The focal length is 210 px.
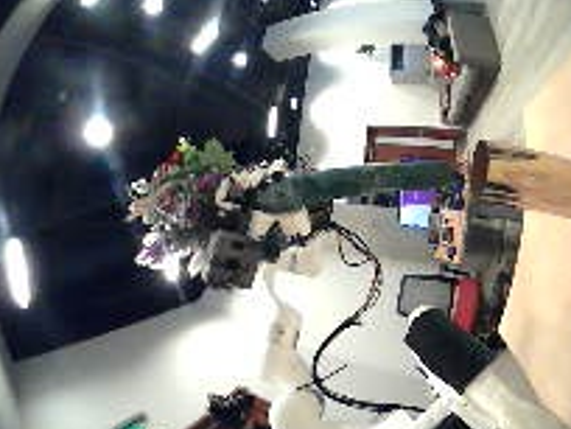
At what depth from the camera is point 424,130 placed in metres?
3.16

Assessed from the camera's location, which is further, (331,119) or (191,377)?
(331,119)

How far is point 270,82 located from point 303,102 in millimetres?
845

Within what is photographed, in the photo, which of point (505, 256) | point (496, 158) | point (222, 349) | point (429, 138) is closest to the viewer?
point (496, 158)

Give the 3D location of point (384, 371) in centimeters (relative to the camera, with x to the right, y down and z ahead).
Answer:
(87.8, 147.4, 151.4)

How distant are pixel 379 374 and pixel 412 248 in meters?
1.51

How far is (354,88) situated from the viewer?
3758 mm

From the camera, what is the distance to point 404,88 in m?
3.26

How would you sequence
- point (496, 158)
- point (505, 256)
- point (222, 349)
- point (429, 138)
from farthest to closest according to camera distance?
point (429, 138), point (222, 349), point (505, 256), point (496, 158)

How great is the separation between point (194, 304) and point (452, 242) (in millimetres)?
3329

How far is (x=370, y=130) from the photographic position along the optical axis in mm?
3651

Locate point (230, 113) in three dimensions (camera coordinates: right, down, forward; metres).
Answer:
(-0.911, -1.610, 3.275)

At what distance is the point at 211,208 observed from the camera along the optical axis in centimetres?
30.9

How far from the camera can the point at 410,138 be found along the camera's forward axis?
3395mm

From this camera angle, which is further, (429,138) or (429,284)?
(429,138)

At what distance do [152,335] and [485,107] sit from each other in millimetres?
5009

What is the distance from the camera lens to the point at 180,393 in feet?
4.63

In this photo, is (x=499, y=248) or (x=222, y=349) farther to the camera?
(x=222, y=349)

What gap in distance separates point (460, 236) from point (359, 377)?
152.9cm

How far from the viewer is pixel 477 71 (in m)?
1.50

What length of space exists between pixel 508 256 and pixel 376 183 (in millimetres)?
2184

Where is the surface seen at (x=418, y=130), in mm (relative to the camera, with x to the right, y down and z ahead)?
(2307, -1584, 3216)

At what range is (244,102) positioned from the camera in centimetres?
347.1
